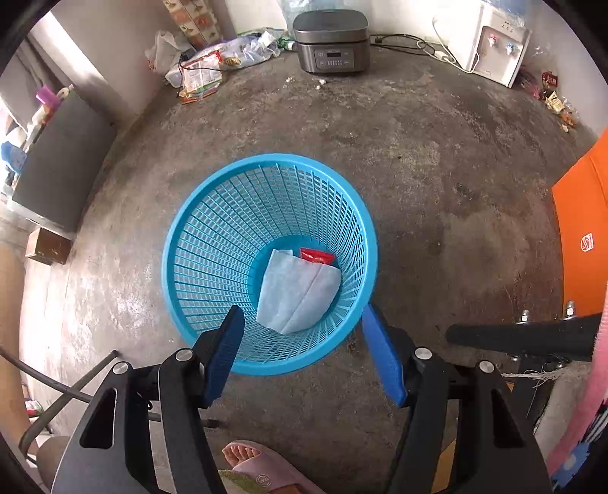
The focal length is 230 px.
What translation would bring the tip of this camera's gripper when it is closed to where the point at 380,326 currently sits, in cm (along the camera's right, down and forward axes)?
(3.4, -0.3, -3.2)

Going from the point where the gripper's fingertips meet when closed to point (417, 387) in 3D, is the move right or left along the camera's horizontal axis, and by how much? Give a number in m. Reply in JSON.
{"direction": "right", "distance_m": 0.038}

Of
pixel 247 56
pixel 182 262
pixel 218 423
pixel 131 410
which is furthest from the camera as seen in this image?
pixel 247 56

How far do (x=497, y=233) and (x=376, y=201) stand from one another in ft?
0.979

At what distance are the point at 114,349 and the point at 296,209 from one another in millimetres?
664

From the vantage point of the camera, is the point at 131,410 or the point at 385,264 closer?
the point at 131,410

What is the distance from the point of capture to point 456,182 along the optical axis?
433mm

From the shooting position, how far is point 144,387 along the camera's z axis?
61 mm

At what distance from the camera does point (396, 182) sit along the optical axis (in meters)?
0.457

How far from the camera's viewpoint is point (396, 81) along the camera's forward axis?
55.9cm

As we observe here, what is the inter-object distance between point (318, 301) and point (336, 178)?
21.8 centimetres

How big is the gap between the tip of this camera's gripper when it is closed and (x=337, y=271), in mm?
278

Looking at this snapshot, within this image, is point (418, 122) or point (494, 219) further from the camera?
point (418, 122)

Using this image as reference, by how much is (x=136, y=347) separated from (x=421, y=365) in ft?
2.178

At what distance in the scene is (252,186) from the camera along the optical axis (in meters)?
0.304

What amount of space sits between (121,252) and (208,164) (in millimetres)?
381

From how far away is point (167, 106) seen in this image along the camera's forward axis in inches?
29.82

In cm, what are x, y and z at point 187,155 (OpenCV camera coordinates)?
(-34.4, -29.1, 60.8)

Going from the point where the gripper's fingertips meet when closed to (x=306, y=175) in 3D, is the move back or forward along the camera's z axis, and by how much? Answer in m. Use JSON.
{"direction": "forward", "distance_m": 0.137}

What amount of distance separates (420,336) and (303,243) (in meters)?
0.281

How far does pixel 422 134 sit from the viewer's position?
483mm

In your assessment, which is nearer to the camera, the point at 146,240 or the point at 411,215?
the point at 411,215

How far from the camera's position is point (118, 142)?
77.7cm

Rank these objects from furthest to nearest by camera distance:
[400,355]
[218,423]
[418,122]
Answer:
1. [418,122]
2. [218,423]
3. [400,355]

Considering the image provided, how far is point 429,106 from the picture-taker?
50.9cm

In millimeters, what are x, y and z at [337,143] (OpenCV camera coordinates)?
(86, -258, 513)

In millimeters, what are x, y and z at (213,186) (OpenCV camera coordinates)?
(-113, -84, 279)
